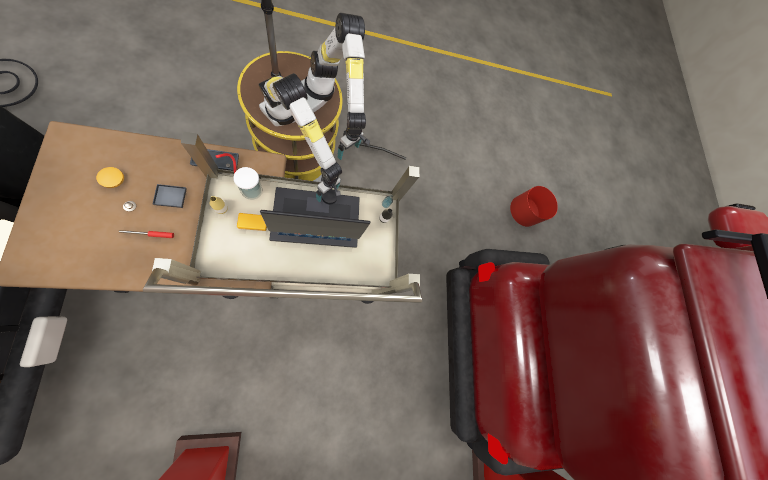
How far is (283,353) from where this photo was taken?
2.17 metres

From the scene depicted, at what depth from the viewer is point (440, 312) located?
100.19 inches

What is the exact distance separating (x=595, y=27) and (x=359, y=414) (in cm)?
562.5

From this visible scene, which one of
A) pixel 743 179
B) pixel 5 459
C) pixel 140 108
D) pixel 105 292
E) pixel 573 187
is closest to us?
pixel 5 459

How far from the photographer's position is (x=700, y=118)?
4.11 meters

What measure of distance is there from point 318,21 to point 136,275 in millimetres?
2882

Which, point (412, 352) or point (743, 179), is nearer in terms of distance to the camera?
point (412, 352)

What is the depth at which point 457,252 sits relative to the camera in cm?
272.4

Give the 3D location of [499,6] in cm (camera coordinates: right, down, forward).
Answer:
(145.3, -293.7, 368.8)

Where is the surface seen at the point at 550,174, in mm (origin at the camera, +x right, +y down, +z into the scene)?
(1839, -723, 3237)

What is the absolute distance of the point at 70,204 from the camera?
1359mm

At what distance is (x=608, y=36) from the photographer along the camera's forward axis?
4.12 m

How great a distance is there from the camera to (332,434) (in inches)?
83.59

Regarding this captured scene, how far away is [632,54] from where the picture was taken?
4157 mm

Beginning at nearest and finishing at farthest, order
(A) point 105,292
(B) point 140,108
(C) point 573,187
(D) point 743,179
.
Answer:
(A) point 105,292
(B) point 140,108
(C) point 573,187
(D) point 743,179

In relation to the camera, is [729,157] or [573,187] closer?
[573,187]

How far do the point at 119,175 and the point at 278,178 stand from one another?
0.72 m

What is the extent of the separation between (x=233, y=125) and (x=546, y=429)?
3043 mm

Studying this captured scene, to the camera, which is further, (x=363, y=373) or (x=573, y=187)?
(x=573, y=187)

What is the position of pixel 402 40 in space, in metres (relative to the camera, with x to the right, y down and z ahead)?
(0.199, -2.148, 3.157)

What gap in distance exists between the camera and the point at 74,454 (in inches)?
69.35

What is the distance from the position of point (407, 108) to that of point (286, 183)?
6.100ft

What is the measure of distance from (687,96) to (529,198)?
3513 mm
